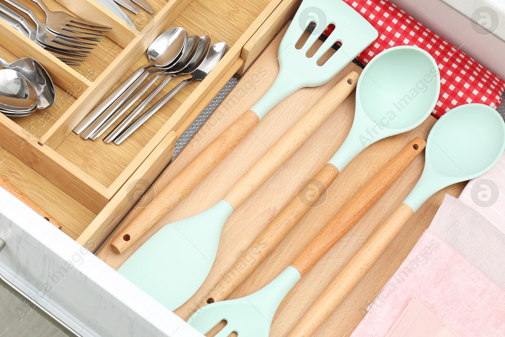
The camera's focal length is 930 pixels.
Do you know how wide the spoon bowl at (390, 98) is, in inches? Roughly is fine. Number only.
3
What distance is there between the spoon bowl at (390, 98) and the stainless steel spoon at (17, 66), in inches? Roughly is fine. Number only.
13
how long the spoon bowl at (390, 98) is, in inches? Roughly is fine. Number only.
5
